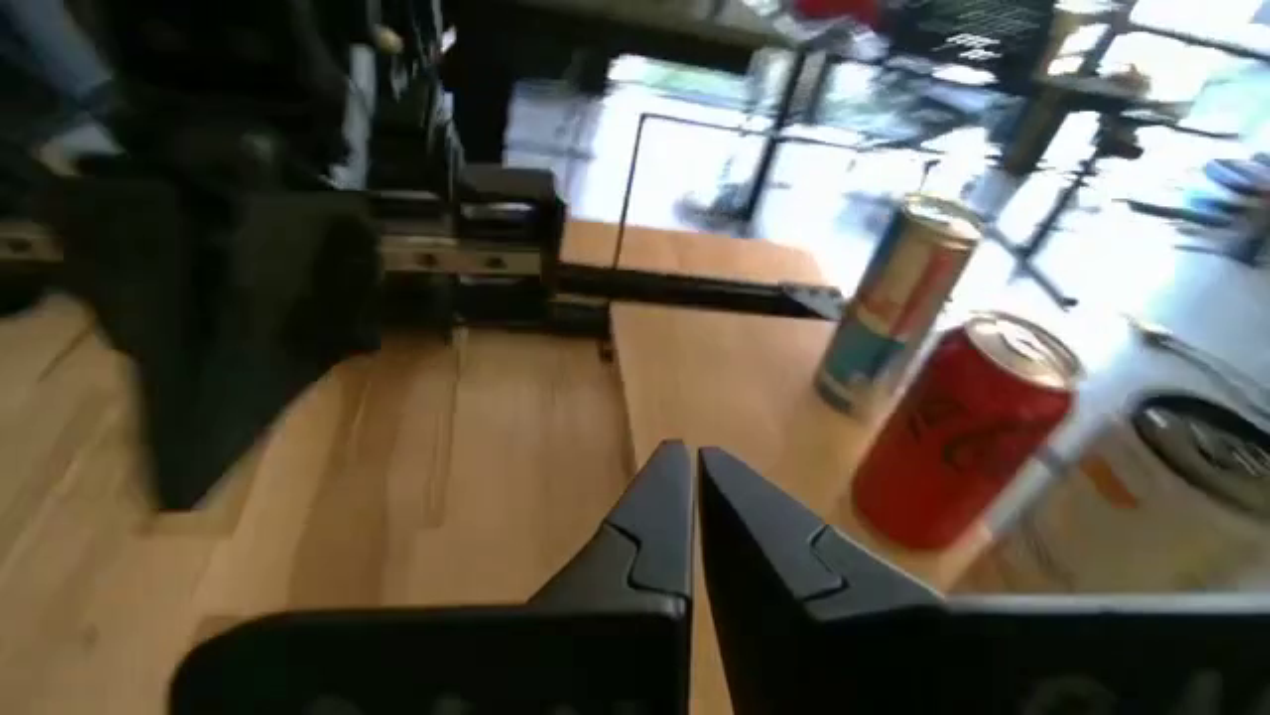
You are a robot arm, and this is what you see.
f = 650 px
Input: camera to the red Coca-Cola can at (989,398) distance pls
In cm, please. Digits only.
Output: 28.0
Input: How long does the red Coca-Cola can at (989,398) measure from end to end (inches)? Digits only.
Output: 5.1
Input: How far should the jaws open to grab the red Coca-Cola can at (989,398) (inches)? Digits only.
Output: 2.4
